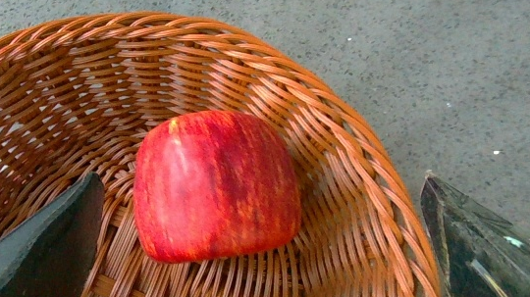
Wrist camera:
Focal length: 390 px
fingertip distance (the wicker basket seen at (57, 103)) = 5 in
